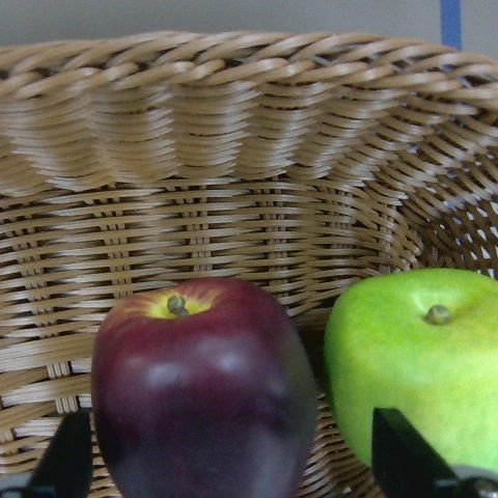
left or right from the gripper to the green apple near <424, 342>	right
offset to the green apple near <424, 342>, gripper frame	right by 0.067 m, up by 0.026 m, forward by 0.006 m
